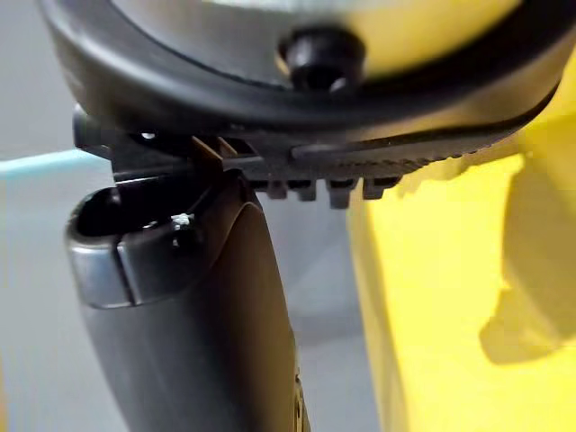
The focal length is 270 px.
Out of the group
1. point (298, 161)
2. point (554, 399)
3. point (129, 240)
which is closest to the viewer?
point (129, 240)

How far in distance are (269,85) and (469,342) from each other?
0.595 ft

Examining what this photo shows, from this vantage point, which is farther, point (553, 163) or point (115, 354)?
point (553, 163)

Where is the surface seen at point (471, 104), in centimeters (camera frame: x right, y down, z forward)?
(3.6, -2.3, 5.5)

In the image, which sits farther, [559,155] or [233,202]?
[559,155]

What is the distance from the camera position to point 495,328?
0.142 m

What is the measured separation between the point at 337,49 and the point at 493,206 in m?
0.131

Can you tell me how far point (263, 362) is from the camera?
6.9 centimetres

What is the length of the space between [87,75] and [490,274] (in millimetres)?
177

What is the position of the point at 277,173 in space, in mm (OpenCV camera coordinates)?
(-5, -14, 83)

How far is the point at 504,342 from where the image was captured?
138 millimetres

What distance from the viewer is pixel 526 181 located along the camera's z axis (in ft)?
0.410

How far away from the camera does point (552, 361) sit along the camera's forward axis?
0.114 m

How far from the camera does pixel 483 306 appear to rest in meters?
0.148

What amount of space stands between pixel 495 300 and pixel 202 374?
0.150 meters

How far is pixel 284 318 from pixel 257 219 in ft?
0.118

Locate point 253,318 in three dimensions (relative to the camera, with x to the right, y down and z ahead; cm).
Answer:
(-1.0, 2.4, 6.6)

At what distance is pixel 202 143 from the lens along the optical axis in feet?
0.215

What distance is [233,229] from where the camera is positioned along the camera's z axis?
2.49 inches

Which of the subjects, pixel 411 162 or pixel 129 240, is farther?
pixel 411 162

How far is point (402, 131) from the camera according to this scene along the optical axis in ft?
0.193

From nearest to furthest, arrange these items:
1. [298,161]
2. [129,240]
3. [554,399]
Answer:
[129,240] → [298,161] → [554,399]
